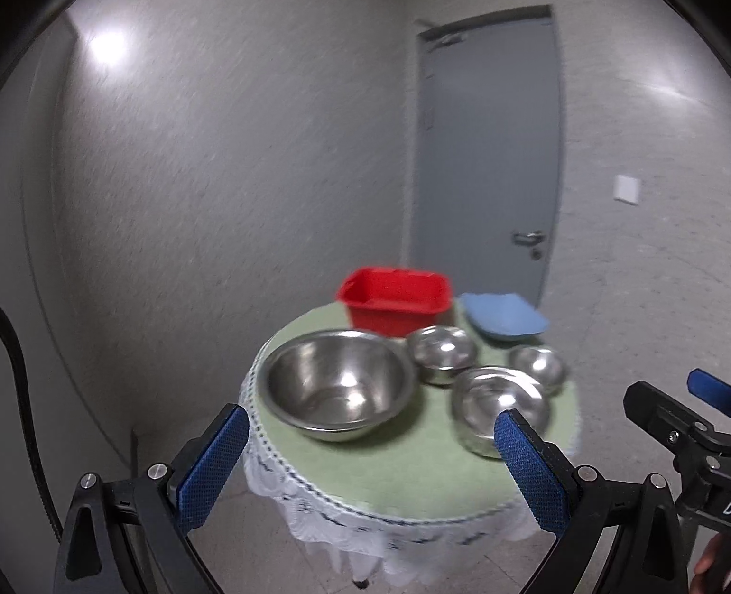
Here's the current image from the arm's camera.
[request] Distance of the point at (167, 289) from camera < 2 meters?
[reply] yes
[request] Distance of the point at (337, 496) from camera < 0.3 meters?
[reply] no
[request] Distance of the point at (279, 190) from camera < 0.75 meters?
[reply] no
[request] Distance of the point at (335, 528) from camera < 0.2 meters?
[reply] no
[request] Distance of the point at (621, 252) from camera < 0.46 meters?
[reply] no
